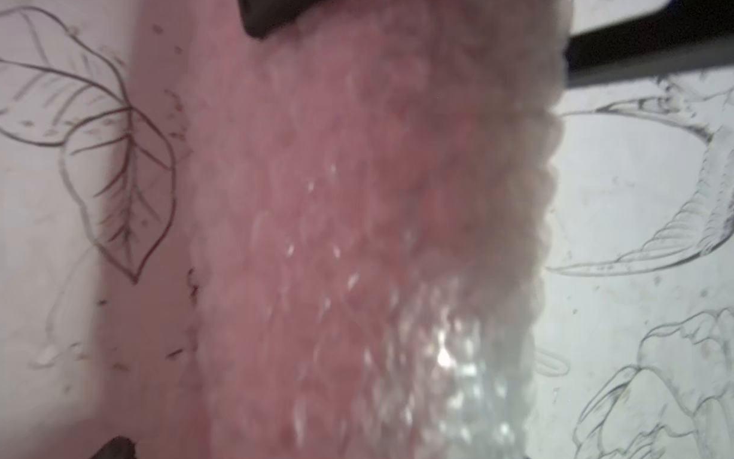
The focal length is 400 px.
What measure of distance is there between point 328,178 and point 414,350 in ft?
0.101

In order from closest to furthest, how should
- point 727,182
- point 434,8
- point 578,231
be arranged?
point 434,8
point 578,231
point 727,182

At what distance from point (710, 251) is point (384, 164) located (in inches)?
8.15

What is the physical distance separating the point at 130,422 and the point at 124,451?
19 millimetres

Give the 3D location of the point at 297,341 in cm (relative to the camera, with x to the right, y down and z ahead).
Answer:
(-1.3, 1.9, 7.0)

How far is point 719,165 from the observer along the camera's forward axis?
8.17 inches

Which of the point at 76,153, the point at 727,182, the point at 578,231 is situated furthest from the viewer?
the point at 727,182

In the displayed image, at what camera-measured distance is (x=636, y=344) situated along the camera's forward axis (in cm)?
18.3

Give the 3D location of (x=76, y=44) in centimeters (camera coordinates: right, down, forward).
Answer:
(-6.9, -4.1, 8.8)

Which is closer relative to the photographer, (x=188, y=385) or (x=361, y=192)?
(x=361, y=192)

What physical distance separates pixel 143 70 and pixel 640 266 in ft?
0.644

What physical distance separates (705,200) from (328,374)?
8.29 inches

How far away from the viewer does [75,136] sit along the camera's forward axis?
88mm

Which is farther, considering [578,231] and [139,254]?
[578,231]

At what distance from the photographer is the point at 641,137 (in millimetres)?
181

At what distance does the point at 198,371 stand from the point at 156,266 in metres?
0.029

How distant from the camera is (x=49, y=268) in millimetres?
86

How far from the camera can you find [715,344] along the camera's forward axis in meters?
0.210

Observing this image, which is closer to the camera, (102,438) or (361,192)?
(361,192)

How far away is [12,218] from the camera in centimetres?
8.2

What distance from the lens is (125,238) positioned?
0.306 ft

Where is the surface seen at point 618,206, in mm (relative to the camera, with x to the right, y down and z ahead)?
(99, -9, 176)

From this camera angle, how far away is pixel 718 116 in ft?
0.674
